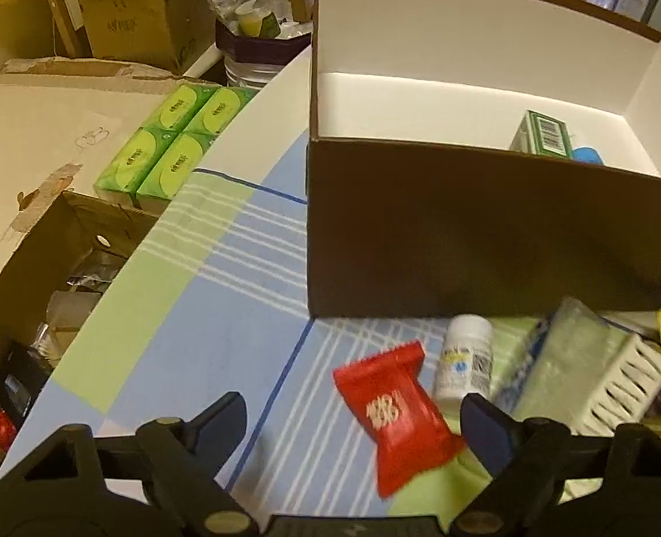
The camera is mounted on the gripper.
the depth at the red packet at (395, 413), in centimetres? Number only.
18.4
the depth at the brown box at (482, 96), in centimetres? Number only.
36.6
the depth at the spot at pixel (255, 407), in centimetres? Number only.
20.5
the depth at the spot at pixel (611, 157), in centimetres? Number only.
33.6
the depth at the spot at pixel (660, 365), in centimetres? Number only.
15.1
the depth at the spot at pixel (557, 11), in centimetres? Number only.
29.4
